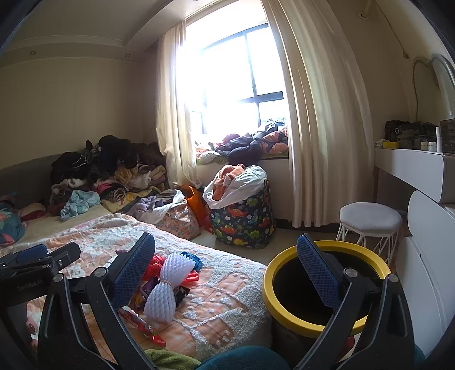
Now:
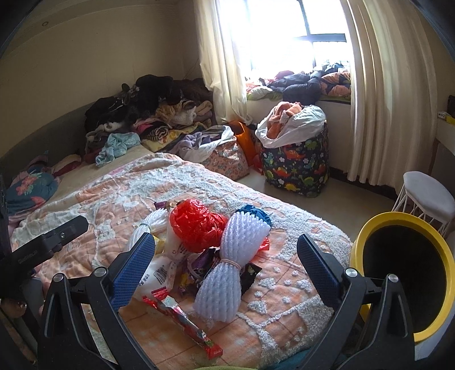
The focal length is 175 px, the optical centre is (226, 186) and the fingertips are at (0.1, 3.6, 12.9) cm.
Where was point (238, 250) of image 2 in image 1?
[170, 275]
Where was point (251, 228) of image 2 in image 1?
[180, 262]
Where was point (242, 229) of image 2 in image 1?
[173, 262]
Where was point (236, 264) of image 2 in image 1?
[169, 283]
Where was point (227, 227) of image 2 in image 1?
[165, 262]
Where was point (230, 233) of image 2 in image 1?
[165, 265]
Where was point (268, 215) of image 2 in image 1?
[200, 258]
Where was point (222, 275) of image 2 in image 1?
[160, 288]
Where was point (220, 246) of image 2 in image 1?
[160, 273]
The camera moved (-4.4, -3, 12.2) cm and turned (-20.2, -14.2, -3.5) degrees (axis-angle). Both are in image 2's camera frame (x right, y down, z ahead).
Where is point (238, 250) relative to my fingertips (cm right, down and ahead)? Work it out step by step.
In image 1: (170, 275)
Lens distortion: too large to triangulate
Depth by eye: about 19.8 cm
Right of the camera: about 1.4 cm
Down from the camera: about 7.6 cm
From the fingertips = (right, down, depth) - fingertips = (1.4, 7.6, 19.8) - (0.1, 3.6, 12.9) = (1.3, 4.0, 6.9) cm
If I closed now, would that point be between the fingertips? no
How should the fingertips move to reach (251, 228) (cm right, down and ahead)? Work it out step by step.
In image 1: (180, 262)
Lens distortion: too large to triangulate
Depth by eye: about 21.9 cm
Right of the camera = (x - centre x) * depth / focal length = (251 - 226) * 21.9 / 175 = 3.1 cm
Down from the camera = (y - centre y) * depth / focal length = (228 - 186) * 21.9 / 175 = 5.3 cm
From the fingertips = (right, down, depth) - fingertips = (3.1, 5.3, 21.9) - (0.1, 3.6, 12.9) = (3.0, 1.7, 9.0) cm
If I closed now, would that point be between the fingertips? no
